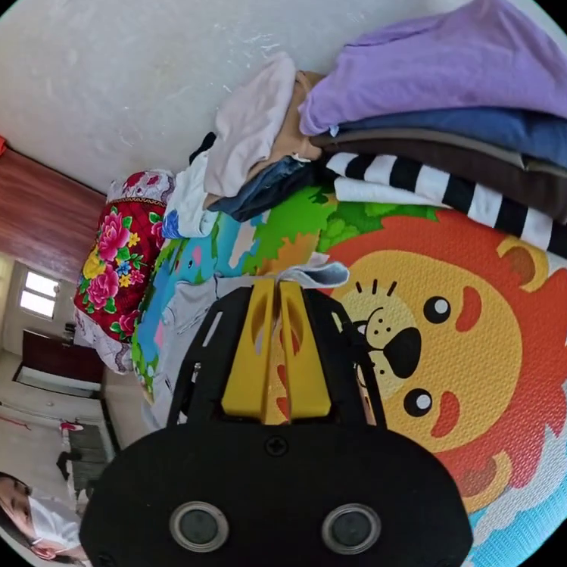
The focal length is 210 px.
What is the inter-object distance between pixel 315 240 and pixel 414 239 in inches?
6.95

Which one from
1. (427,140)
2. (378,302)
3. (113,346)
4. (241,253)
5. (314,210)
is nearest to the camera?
(427,140)

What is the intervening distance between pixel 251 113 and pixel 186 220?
437 millimetres

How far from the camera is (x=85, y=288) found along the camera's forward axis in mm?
886

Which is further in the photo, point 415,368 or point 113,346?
point 113,346

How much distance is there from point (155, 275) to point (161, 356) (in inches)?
18.16

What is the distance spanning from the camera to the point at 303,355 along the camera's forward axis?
0.249ft

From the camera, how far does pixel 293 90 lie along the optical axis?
0.35 meters

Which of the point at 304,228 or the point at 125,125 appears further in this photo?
the point at 125,125

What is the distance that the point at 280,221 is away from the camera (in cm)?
47.1

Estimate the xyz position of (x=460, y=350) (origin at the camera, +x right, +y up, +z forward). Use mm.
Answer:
(202, -76, 186)

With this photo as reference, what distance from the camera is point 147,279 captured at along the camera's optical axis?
0.93 m

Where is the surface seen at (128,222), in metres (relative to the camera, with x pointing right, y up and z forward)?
(-0.798, 0.313, 0.898)

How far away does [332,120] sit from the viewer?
0.838 ft

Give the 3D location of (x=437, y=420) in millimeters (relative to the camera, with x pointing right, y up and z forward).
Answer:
(176, -154, 173)

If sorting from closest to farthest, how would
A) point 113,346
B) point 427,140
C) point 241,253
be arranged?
point 427,140 < point 241,253 < point 113,346

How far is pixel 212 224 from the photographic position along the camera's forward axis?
2.148 feet

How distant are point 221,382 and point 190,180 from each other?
0.93 metres

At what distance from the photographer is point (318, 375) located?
0.226 feet

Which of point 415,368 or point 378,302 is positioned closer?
point 415,368

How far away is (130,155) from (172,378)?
108.6 centimetres

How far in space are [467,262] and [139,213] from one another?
1.22 m

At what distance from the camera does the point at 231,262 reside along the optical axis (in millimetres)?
548
